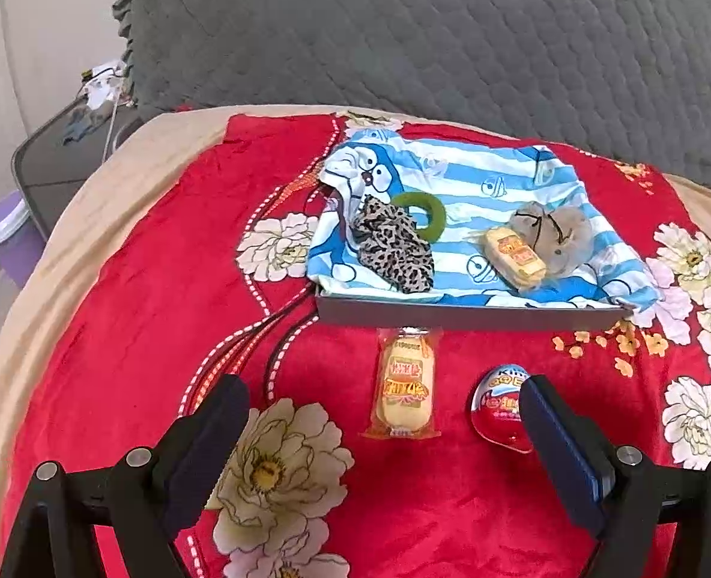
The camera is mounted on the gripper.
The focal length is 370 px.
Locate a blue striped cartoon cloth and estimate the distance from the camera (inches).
[472, 177], 17.6 in
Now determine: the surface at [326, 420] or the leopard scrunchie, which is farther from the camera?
the leopard scrunchie
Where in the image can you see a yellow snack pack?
[514, 258]
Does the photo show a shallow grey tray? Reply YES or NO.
YES
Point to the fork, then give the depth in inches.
No fork in view, so I can't say.
